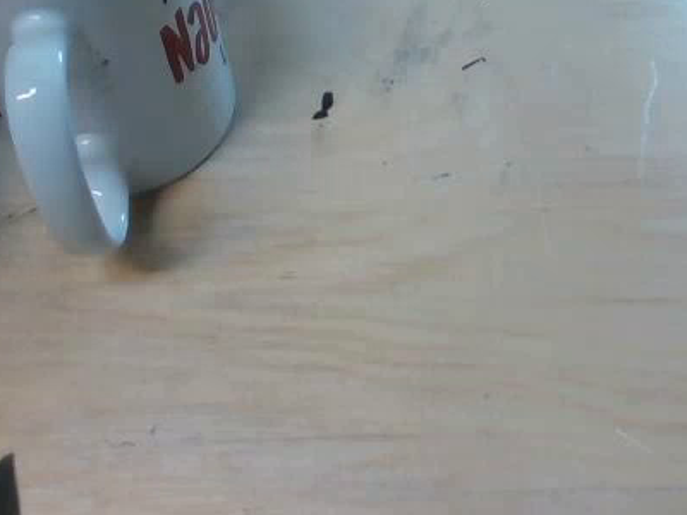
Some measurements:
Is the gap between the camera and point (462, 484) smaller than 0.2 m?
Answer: no
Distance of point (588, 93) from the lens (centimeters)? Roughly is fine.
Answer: 36
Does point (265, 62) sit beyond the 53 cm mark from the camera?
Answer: no
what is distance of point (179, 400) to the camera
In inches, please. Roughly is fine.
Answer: 12
